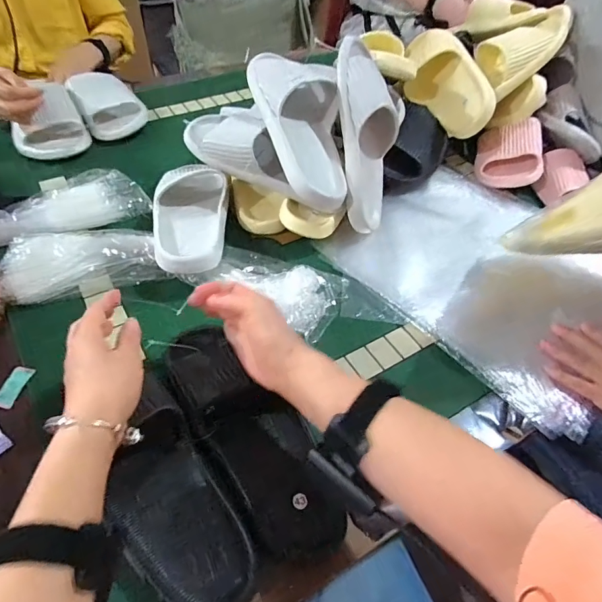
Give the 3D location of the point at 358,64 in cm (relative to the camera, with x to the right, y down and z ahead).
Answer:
(7.9, -32.2, 57.0)

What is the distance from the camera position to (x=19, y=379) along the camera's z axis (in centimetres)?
45.4

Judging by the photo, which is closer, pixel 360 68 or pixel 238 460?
pixel 238 460

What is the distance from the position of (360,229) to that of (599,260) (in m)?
0.346

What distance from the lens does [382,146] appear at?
2.102ft

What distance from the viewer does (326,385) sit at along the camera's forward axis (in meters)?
0.335

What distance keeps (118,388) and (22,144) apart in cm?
59.6

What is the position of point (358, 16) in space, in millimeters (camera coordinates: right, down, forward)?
(196, -969, 1425)

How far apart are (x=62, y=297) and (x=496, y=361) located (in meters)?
0.541

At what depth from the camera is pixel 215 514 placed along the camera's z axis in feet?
1.204

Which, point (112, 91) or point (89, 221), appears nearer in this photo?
point (89, 221)

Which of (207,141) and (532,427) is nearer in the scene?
(532,427)

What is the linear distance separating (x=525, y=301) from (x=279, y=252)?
339 millimetres

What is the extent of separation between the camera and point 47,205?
0.586 meters

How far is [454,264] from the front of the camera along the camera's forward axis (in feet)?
1.964

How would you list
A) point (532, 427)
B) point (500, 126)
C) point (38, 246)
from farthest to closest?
point (500, 126)
point (38, 246)
point (532, 427)

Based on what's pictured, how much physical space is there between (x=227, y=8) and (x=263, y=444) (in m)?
1.379

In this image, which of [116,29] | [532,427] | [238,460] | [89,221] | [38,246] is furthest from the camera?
[116,29]

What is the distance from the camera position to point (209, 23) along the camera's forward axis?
130.1 centimetres

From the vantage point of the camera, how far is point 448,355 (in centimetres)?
50.9

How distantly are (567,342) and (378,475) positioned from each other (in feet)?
1.180

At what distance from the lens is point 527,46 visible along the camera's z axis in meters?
0.623

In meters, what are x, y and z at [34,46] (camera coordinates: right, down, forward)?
(-0.542, -0.518, 0.850)
